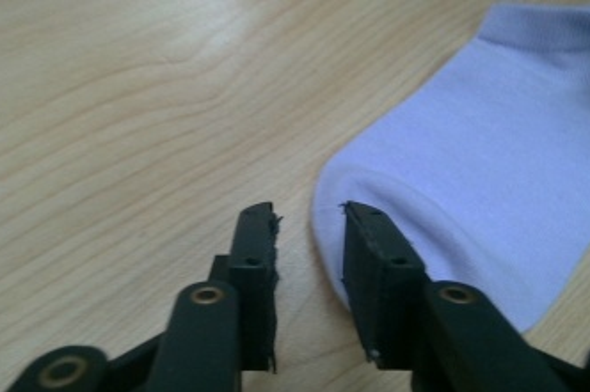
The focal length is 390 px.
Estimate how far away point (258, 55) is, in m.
0.17
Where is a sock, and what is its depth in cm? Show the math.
Location: (498, 165)
Edge pixels: (425, 85), (582, 254)
Span in the image = sqrt((582 - 425)**2 + (254 - 85)**2) = 231 px
True span ~ 8.4 cm
Distance = focal length * true span / span in the image = 390 * 8.4 / 231 = 14.2 cm
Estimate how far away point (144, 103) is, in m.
0.15
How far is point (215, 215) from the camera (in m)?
0.13
